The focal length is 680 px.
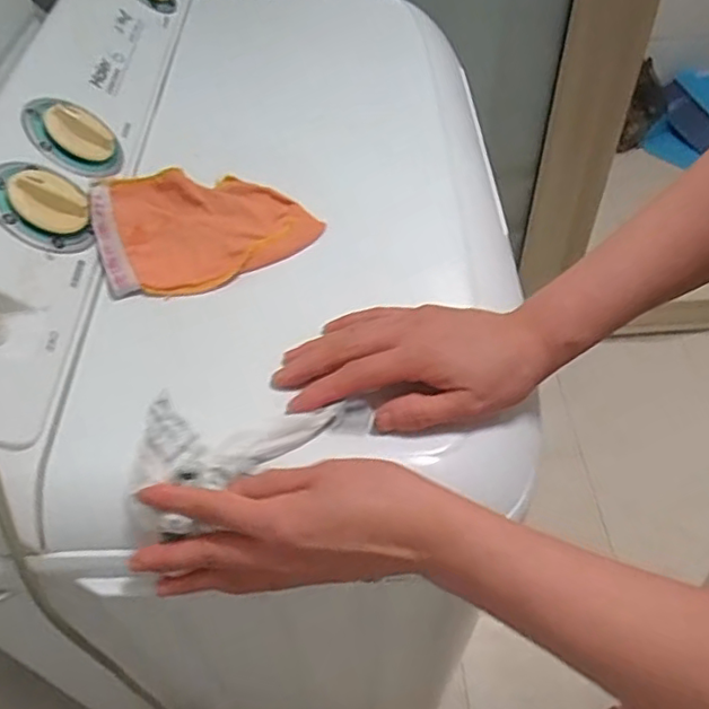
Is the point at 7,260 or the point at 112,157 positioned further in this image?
the point at 112,157

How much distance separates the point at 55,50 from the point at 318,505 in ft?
1.543

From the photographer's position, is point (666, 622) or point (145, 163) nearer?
point (666, 622)

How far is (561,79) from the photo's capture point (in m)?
1.077

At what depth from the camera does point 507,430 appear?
1.359ft

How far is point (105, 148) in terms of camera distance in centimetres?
53.7

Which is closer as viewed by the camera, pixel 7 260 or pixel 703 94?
pixel 7 260

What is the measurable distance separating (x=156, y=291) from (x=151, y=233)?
2.43 inches

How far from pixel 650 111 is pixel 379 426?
1.858m

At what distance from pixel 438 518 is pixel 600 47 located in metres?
0.985

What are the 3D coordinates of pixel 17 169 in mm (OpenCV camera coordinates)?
(-238, -130, 478)

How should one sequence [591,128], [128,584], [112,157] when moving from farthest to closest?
[591,128], [112,157], [128,584]

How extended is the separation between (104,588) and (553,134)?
1.029 meters

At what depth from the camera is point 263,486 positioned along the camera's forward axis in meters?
0.358

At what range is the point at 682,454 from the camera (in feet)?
4.568

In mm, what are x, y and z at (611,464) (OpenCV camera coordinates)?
(527, 226, 1388)

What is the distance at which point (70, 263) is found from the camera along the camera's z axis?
1.537 feet

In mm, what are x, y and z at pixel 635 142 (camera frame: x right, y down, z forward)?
(803, -606, 1936)

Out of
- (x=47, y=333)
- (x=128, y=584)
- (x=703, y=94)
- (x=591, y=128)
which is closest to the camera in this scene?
(x=128, y=584)

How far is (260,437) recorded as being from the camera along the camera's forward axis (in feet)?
1.256

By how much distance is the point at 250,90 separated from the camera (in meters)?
0.764

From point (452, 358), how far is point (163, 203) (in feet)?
0.896

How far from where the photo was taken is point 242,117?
2.555 ft
